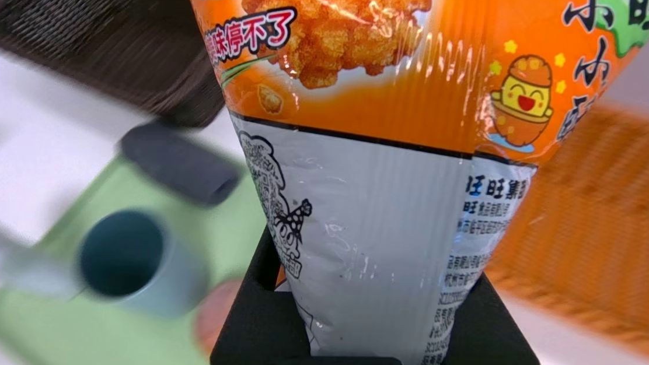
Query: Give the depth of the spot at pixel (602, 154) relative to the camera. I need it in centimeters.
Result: Looks like 35 cm.
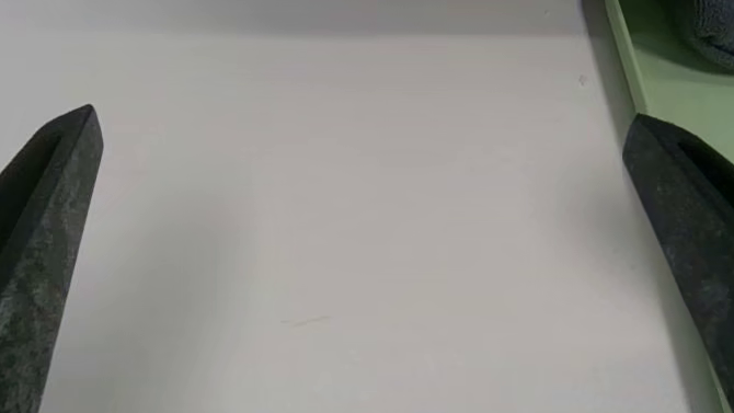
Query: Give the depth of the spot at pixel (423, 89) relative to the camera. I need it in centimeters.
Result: Looks like 31 cm.
